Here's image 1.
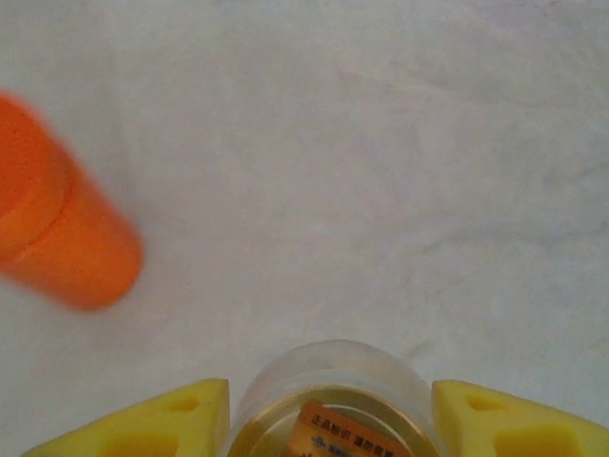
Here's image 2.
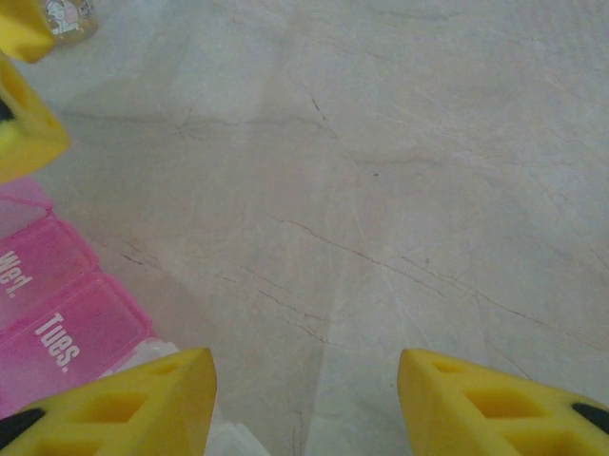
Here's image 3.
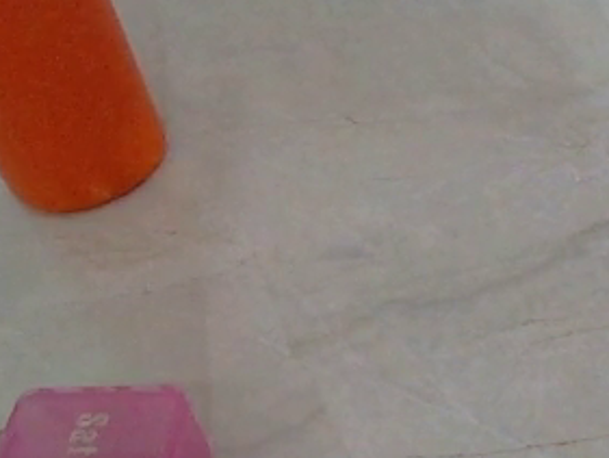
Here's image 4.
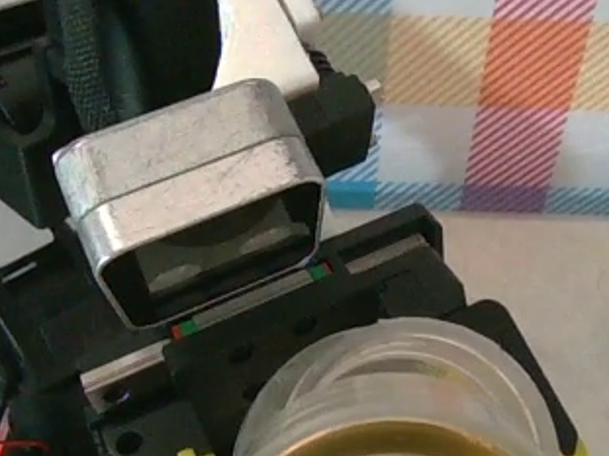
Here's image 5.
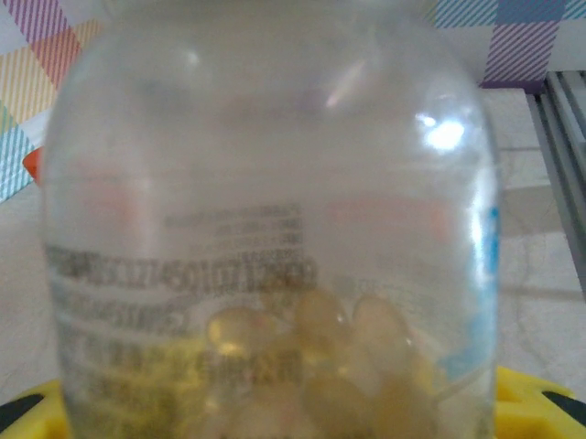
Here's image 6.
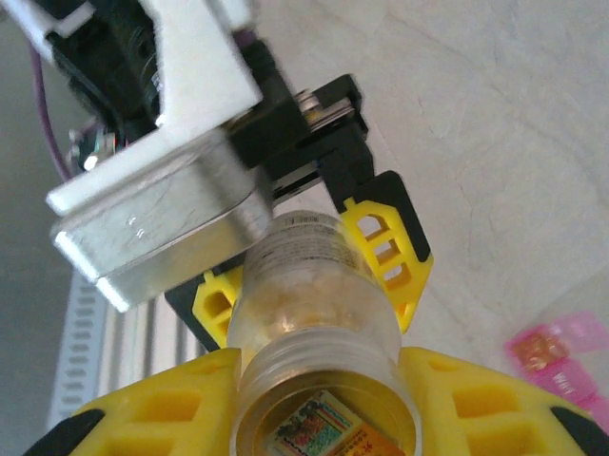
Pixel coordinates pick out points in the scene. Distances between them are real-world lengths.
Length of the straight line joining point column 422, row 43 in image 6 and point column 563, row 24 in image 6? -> About 6.3 in.
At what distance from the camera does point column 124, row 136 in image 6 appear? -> About 14.4 in.
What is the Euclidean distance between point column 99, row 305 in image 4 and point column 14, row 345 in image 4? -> About 1.9 in.
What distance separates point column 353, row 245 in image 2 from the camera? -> About 5.7 in.
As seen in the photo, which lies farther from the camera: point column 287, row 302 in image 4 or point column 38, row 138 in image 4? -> Point column 38, row 138 in image 4.
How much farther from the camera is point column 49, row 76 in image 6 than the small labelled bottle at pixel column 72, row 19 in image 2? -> 10.8 in.
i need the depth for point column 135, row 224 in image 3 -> About 10.5 in.
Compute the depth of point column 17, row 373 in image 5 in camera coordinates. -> About 11.9 in.
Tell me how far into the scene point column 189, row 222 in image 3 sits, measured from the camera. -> About 10.4 in.
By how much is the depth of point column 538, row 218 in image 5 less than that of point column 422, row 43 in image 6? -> 3.6 in.
